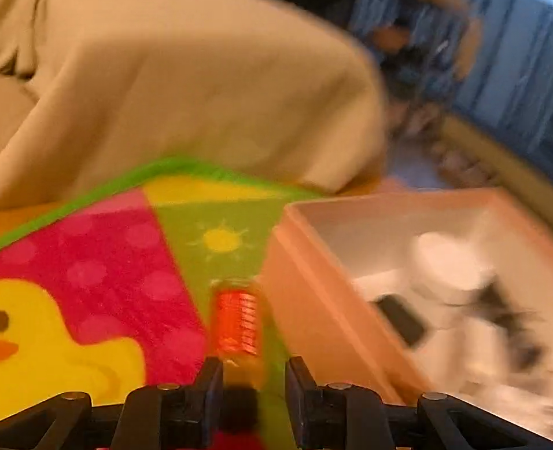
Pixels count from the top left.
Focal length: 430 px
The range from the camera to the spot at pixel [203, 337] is 0.217 meters.
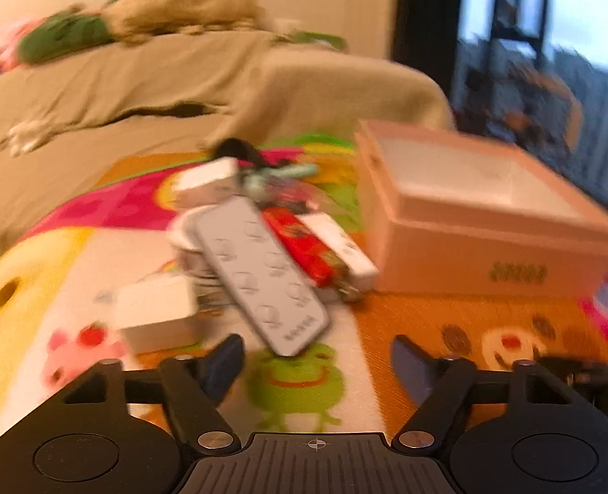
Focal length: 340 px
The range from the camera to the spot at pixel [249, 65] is 0.908 meters.
